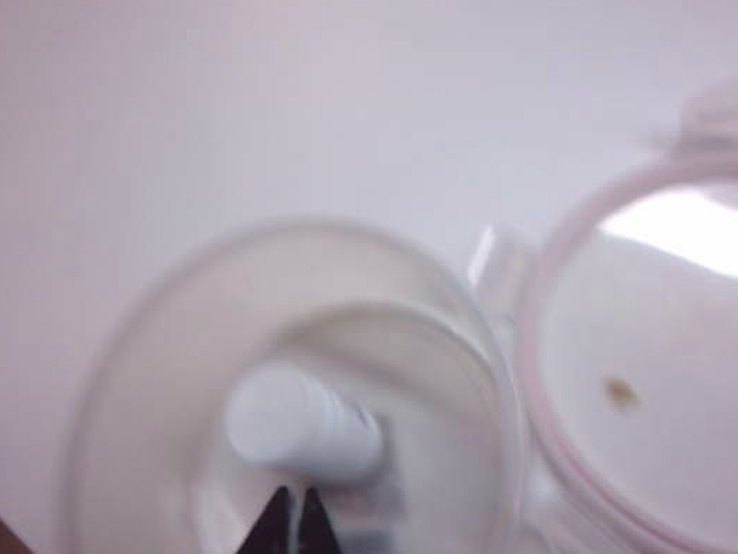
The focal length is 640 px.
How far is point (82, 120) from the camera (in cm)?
43.2
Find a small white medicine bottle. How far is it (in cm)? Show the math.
Pixel: (300, 423)
Opposite edges: (290, 475), (321, 380)
Span in the image = √((321 − 290)² + (475 − 380)²) = 100 px
True span ≈ 3.2 cm
Distance from the camera = focal length × true span / span in the image = 640 × 3.2 / 100 = 20.5 cm
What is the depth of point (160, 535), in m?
0.273
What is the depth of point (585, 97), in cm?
29.0
